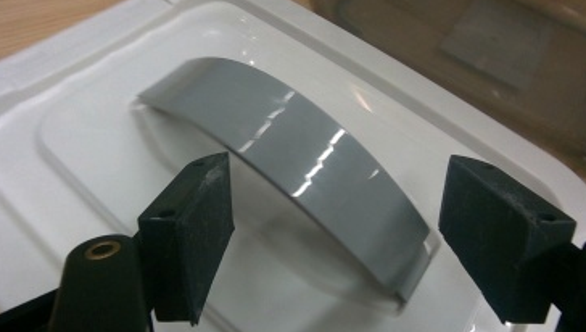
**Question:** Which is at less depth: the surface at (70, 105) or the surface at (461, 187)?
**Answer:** It's the surface at (461, 187).

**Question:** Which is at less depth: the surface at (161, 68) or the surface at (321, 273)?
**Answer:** It's the surface at (321, 273).

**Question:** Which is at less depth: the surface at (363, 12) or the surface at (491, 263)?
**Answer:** It's the surface at (491, 263).

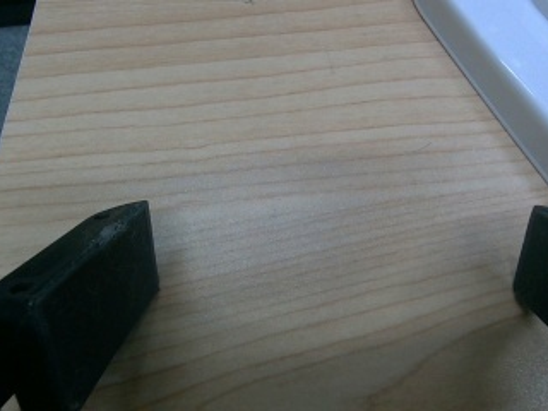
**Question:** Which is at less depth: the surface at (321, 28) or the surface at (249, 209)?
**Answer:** It's the surface at (249, 209).

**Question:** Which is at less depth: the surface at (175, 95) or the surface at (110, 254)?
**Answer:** It's the surface at (110, 254).

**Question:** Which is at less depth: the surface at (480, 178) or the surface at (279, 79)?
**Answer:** It's the surface at (480, 178).

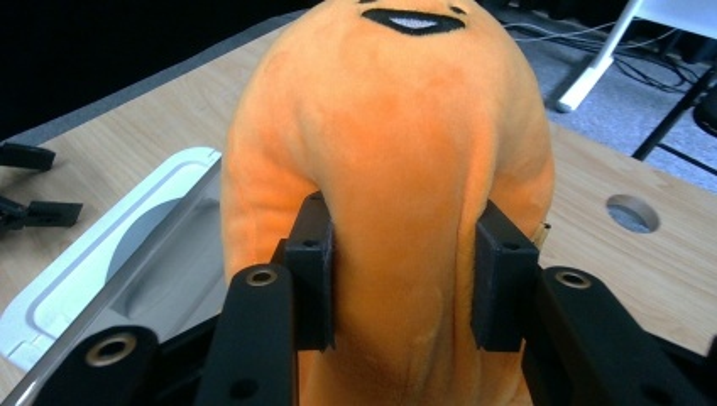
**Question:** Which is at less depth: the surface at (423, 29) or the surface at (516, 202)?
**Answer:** It's the surface at (423, 29).

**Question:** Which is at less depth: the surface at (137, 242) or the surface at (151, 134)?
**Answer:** It's the surface at (137, 242).

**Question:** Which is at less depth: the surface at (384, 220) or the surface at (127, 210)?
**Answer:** It's the surface at (384, 220).

